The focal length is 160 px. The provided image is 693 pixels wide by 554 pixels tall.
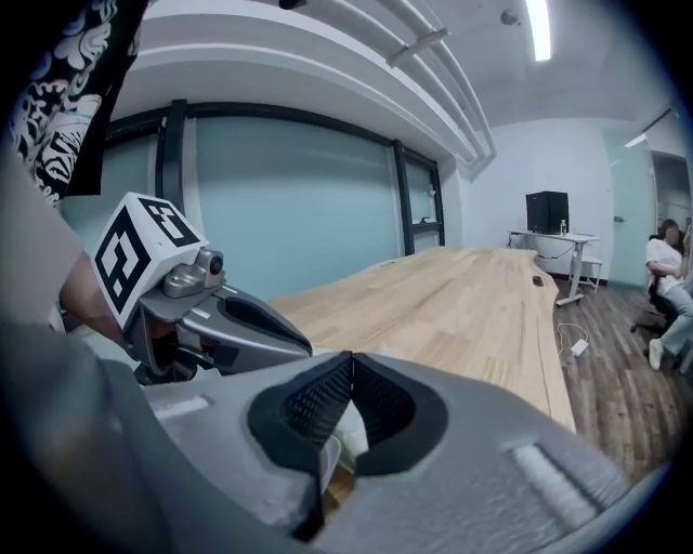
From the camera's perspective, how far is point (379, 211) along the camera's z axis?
141.6cm

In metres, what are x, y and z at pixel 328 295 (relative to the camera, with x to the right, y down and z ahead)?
(-0.072, 0.081, 0.549)

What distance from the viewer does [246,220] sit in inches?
31.03

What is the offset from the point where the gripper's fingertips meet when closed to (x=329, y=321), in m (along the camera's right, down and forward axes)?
(-0.040, 0.065, 0.270)

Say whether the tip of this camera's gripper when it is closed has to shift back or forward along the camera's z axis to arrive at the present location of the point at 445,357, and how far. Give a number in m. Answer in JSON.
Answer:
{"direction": "forward", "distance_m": 0.104}

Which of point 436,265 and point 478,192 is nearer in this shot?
point 436,265

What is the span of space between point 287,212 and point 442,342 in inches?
39.01

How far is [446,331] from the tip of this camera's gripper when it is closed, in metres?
0.254

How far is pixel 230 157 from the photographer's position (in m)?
0.668

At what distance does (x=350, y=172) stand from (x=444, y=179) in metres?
1.623

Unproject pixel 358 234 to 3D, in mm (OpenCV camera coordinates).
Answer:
(74, -306, 1293)

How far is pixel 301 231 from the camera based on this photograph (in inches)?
39.25

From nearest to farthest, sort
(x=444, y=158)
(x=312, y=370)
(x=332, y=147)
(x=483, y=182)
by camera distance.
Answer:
(x=312, y=370), (x=332, y=147), (x=444, y=158), (x=483, y=182)

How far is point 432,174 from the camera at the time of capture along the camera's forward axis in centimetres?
197.4

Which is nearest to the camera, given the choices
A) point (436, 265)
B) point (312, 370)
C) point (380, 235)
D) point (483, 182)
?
point (312, 370)

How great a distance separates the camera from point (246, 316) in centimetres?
14.3

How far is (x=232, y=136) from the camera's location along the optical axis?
2.112ft

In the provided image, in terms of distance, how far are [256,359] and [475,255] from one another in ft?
3.517

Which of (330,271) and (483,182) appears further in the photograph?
(483,182)

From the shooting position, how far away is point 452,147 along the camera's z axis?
5.607ft

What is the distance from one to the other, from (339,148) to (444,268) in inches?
44.77

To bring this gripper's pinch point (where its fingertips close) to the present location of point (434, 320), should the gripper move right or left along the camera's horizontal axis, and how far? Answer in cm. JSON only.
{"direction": "right", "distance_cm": 18.3}

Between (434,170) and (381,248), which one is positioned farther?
(434,170)

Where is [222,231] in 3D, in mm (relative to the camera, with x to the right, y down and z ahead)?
(-667, -216, 719)

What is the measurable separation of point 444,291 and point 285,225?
89.0 cm

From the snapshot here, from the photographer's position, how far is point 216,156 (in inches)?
24.44

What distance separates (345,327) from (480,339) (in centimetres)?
26.0
